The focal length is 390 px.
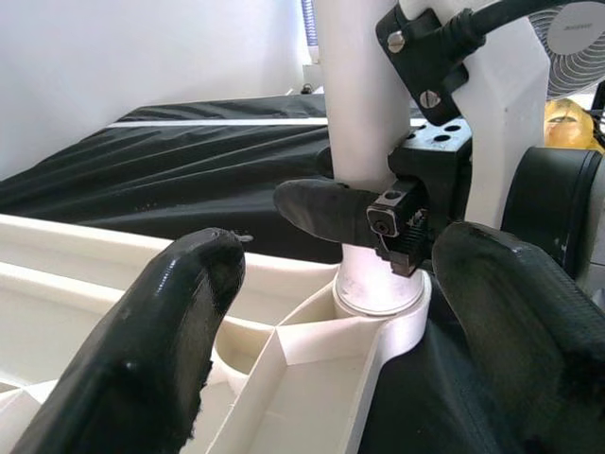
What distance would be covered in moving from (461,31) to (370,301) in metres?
0.15

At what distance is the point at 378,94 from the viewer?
144mm

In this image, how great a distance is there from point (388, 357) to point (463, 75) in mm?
175

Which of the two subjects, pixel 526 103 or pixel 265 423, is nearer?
pixel 526 103

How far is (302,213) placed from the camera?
0.18 meters

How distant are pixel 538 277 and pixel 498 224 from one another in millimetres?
56

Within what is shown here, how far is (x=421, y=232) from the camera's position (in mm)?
137

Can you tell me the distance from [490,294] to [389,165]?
76mm

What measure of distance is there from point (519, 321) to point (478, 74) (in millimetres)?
70

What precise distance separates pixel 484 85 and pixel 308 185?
88mm

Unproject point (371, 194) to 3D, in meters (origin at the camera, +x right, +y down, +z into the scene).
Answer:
(0.028, -0.012, 0.151)

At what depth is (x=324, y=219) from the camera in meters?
0.17

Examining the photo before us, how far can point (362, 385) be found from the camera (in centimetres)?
19.8

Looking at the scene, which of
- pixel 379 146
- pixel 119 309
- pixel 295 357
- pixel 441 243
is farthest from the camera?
pixel 295 357

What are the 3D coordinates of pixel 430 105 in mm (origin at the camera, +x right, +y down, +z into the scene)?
(40, -38, 117)

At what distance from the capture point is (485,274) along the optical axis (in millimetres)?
73

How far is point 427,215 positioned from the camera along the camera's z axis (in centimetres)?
13.6

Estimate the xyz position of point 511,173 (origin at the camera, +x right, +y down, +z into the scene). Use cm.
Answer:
(6.4, -1.6, 11.3)

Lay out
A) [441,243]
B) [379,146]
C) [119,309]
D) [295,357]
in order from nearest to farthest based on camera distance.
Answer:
[119,309] → [441,243] → [379,146] → [295,357]

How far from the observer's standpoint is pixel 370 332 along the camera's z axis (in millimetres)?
216

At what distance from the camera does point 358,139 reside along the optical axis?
15.5 centimetres

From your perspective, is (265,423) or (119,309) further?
(265,423)

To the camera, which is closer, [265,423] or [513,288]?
[513,288]
